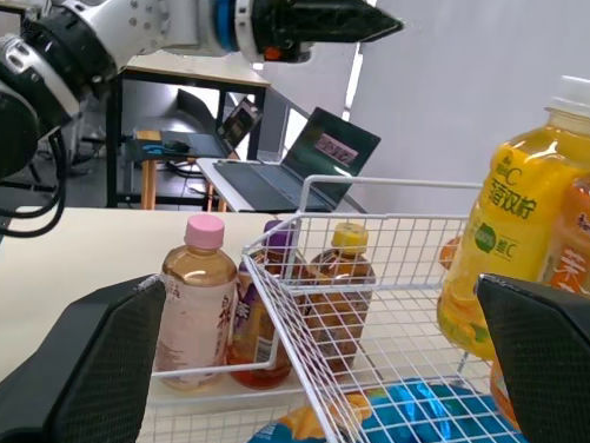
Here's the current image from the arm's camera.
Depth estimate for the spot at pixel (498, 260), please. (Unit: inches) 10 in
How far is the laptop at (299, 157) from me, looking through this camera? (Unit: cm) 131 cm
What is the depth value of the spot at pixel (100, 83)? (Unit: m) 0.34 m
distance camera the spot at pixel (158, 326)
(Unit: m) 0.09 m
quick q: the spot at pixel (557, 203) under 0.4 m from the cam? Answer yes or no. yes
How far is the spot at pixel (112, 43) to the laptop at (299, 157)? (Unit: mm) 990 mm
